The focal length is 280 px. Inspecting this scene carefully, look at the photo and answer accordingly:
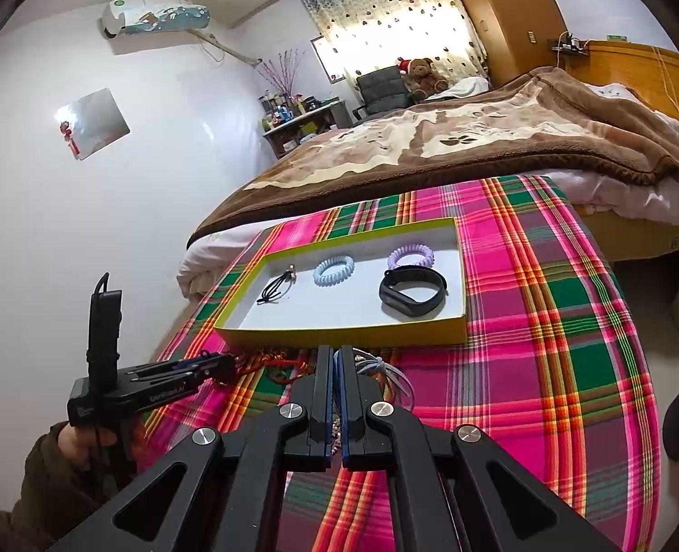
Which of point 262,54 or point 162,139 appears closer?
point 162,139

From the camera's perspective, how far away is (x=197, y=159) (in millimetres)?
1669

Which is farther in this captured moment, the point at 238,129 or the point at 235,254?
the point at 238,129

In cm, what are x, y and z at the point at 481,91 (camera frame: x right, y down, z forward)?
(114.9, -148.7, 166.6)

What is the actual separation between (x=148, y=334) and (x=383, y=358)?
1506mm

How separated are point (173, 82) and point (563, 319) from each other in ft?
7.78

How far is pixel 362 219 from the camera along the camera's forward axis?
44.8cm

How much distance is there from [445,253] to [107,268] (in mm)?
1505

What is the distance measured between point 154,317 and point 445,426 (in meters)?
1.59

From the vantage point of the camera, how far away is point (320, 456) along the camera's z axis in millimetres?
63

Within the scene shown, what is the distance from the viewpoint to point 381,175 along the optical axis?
1.987 ft

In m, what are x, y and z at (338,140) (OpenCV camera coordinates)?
(0.000, -0.779, 1.476)

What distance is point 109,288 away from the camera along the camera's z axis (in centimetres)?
106.4

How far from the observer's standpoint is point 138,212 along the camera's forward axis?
4.114 feet

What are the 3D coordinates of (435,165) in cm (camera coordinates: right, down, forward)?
(20.8, -23.7, 54.4)

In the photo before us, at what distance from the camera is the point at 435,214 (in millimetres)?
377

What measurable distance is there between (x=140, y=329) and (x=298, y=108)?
238.7 centimetres

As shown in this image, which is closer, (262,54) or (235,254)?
(235,254)

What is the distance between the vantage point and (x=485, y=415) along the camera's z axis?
155mm

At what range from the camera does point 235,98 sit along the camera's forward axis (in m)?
2.03

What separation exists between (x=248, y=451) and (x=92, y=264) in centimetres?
152.0

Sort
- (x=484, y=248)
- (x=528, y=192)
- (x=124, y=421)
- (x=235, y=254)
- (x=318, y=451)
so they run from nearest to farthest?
(x=318, y=451)
(x=124, y=421)
(x=484, y=248)
(x=528, y=192)
(x=235, y=254)

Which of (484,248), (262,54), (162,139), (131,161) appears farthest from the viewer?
(262,54)
